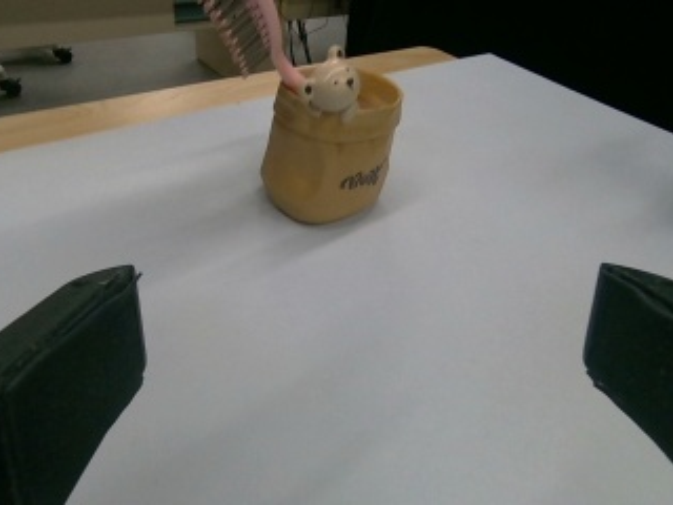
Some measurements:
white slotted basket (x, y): not in the image
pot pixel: [333, 158]
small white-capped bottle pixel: can't see any small white-capped bottle
